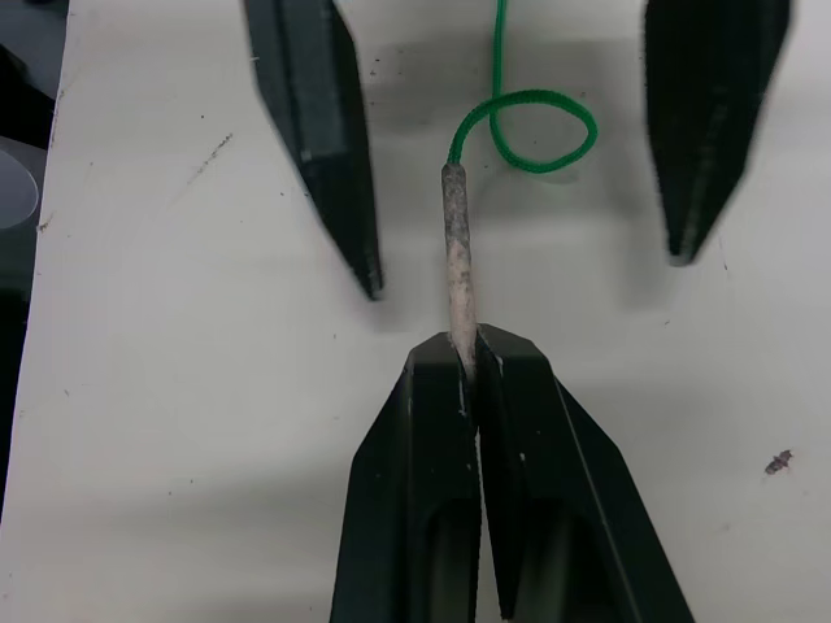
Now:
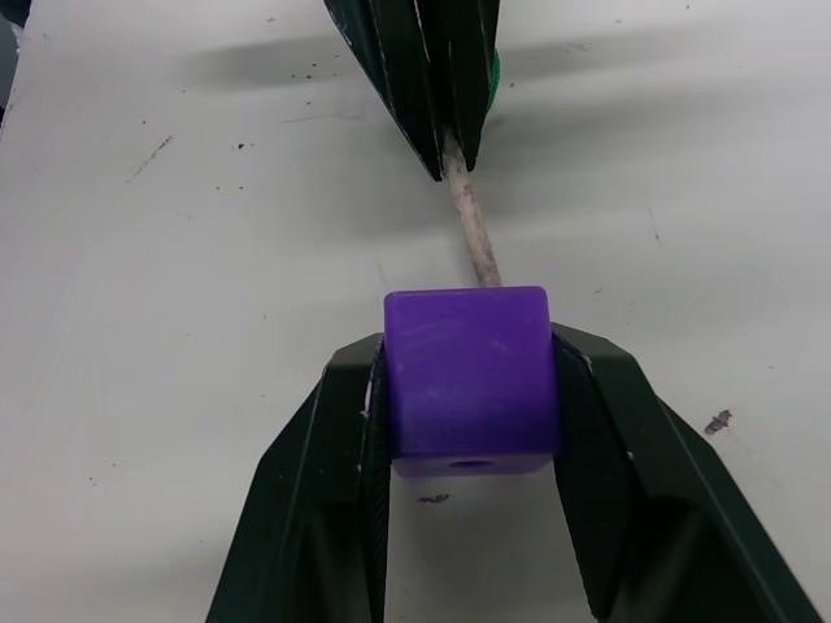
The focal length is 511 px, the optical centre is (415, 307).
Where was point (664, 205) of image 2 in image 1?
[734, 236]
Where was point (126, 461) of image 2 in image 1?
[206, 475]
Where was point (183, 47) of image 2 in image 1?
[239, 32]
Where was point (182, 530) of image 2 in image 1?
[265, 545]
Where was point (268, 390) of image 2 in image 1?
[342, 411]
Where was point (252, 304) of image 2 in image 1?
[323, 321]
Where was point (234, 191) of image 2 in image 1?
[299, 198]
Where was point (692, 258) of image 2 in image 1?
[760, 294]
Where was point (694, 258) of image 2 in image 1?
[762, 294]
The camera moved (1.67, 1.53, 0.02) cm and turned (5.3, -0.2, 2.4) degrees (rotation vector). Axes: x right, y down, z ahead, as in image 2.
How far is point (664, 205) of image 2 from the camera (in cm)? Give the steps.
Same point in image 1: (734, 236)
Lens distortion: small
With the camera's turn undone = (734, 236) rotated by (-5.3, 0.2, -2.4) degrees = (731, 270)
Parallax in x = 731 − 664 = 67 px
Pixels from centre = 731 − 415 = 316 px
Depth = (focal length × move right − pixels from centre × move ahead) / parallax = (511 × 1.67 − 316 × 0.02) / 67 = (853.37 − 6.32) / 67 = 847.05 / 67 = 12.6 cm
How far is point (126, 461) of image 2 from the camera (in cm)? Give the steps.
Same point in image 1: (206, 475)
Lens distortion: small
With the camera's turn undone = (206, 475) rotated by (-5.3, 0.2, -2.4) degrees = (209, 538)
Parallax in x = 209 − 126 = 83 px
Pixels from centre = 209 − 415 = -206 px
Depth = (focal length × move right − pixels from centre × move ahead) / parallax = (511 × 1.67 − (-206) × 0.02) / 83 = (853.37 − (-4.12)) / 83 = 857.49 / 83 = 10.3 cm
